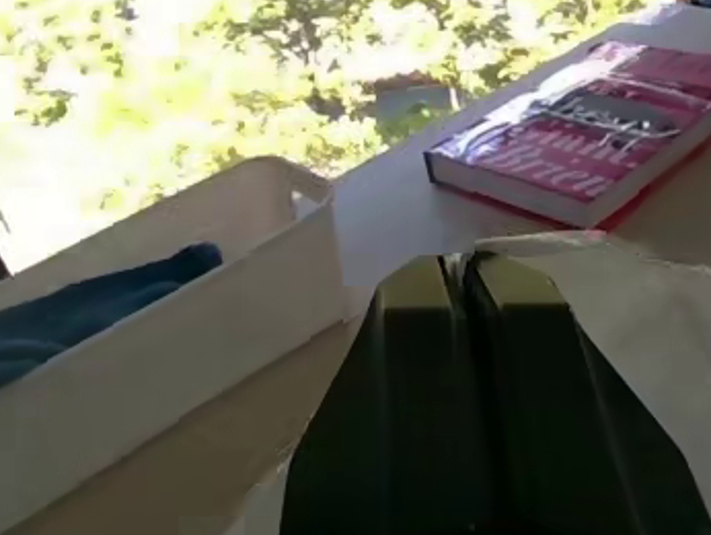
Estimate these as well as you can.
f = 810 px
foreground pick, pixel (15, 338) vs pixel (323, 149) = pixel (15, 338)
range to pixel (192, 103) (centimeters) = 99.9
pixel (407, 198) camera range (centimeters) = 65.9
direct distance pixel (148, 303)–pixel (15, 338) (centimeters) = 7.4
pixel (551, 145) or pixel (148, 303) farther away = pixel (551, 145)
